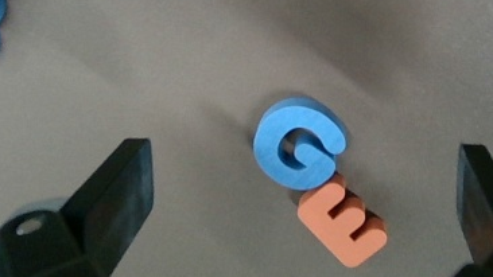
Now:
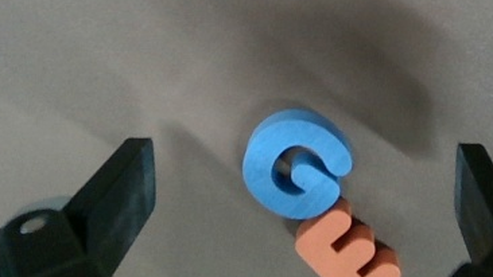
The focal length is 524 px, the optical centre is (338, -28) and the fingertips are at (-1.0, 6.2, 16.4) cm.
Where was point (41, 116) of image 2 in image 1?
[85, 100]
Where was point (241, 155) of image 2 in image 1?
[252, 135]
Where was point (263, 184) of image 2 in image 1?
[270, 160]
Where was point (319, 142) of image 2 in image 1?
[317, 125]
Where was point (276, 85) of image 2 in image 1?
[283, 76]
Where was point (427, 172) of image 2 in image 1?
[411, 152]
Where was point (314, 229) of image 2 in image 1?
[313, 198]
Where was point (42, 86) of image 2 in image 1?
[86, 75]
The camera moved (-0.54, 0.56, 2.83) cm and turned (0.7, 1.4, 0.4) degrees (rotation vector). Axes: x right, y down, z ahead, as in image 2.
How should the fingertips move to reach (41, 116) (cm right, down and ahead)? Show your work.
Same point in image 1: (85, 100)
Lens distortion: small
Without the rotation = (85, 100) rotated by (-0.7, -1.4, -0.4) degrees = (69, 110)
Disparity in x = 69 − 41 = 28 px
Pixels from centre = 69 − 338 = -269 px
Depth = (focal length × move right − pixels from centre × move ahead) ÷ disparity = (524 × (-0.54) − (-269) × 2.83) ÷ 28 = (-282.96 − (-761.27)) ÷ 28 = 478.31 ÷ 28 = 17.1 cm
Right of the camera = (x − centre x) × depth ÷ focal length = (41 − 338) × 17.1 ÷ 524 = -9.7 cm
Down from the camera = (y − centre y) × depth ÷ focal length = (116 − (-28)) × 17.1 ÷ 524 = 4.7 cm
Offset = (right, down, depth) − fingertips = (-9.7, 4.7, 17.1) − (-1.0, 6.2, 16.4) = (-8.7, -1.5, 0.7) cm
Would the fingertips close on that exact spot? no
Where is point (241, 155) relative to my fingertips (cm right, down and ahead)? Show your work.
Same point in image 1: (252, 135)
Lens distortion: small
Without the rotation = (252, 135) rotated by (-0.7, -1.4, -0.4) degrees = (240, 143)
Disparity in y = 143 − 155 = -12 px
Pixels from centre = 143 − (-28) = 171 px
Depth = (focal length × move down − pixels from centre × move ahead) ÷ disparity = (524 × 0.56 − 171 × 2.83) ÷ (-12) = (293.44 − 483.93) ÷ (-12) = -190.49 ÷ (-12) = 15.9 cm
Right of the camera = (x − centre x) × depth ÷ focal length = (241 − 338) × 15.9 ÷ 524 = -2.9 cm
Down from the camera = (y − centre y) × depth ÷ focal length = (155 − (-28)) × 15.9 ÷ 524 = 5.6 cm
Offset = (right, down, depth) − fingertips = (-2.9, 5.6, 15.9) − (-1.0, 6.2, 16.4) = (-1.9, -0.6, -0.5) cm
Would the fingertips close on that exact spot? yes
